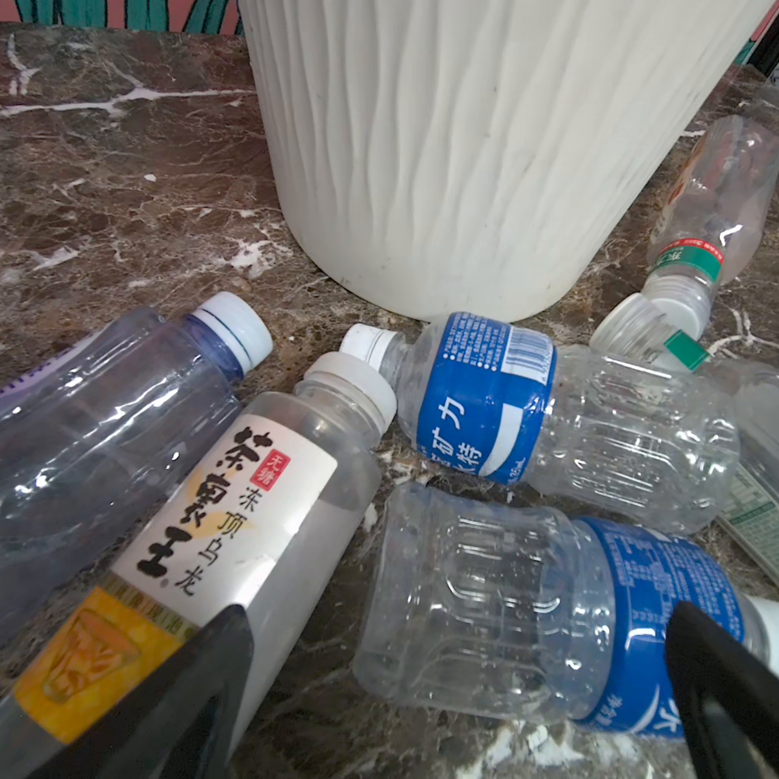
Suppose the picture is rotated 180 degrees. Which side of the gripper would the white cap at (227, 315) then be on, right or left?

Right.

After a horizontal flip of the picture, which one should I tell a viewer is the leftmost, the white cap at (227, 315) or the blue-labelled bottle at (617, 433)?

The blue-labelled bottle.

